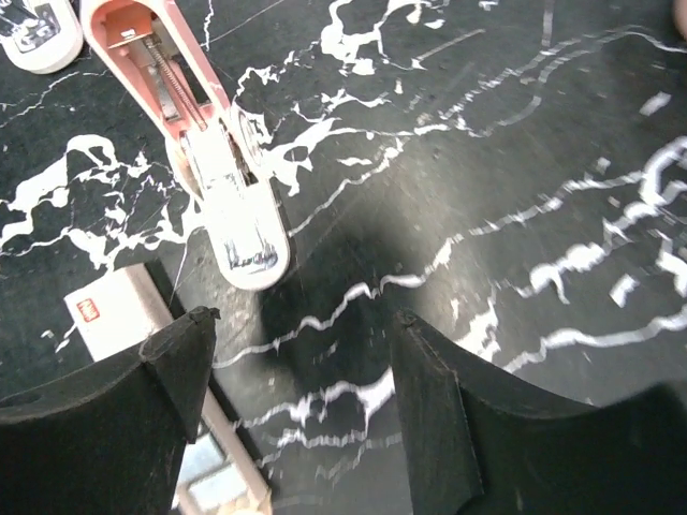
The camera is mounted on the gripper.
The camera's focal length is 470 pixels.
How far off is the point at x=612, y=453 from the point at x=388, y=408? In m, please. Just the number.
0.150
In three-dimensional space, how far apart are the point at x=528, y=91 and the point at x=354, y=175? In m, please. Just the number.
0.071
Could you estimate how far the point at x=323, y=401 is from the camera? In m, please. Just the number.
0.187
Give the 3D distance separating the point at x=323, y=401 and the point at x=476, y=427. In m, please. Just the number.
0.126
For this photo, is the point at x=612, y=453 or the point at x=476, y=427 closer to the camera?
point at x=612, y=453
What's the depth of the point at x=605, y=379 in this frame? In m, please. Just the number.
0.181
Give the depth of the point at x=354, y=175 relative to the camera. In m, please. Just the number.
0.181
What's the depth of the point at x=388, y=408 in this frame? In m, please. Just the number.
0.186
